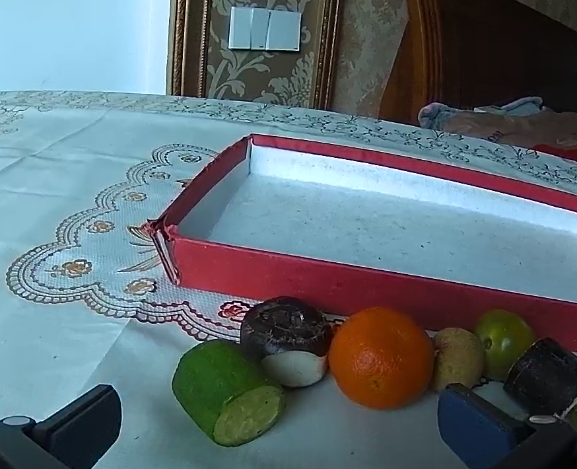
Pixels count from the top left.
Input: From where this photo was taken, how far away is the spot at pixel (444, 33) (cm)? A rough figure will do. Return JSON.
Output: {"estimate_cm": 124}
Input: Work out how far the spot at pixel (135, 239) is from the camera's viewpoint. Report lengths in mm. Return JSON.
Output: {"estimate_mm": 302}
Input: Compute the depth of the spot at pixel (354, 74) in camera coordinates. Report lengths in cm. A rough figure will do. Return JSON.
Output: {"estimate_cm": 126}
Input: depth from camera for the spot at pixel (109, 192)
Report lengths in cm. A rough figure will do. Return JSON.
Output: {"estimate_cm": 36}
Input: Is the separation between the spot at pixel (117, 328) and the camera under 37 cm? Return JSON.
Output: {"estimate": true}
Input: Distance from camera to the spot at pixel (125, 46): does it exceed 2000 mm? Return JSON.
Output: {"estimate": false}
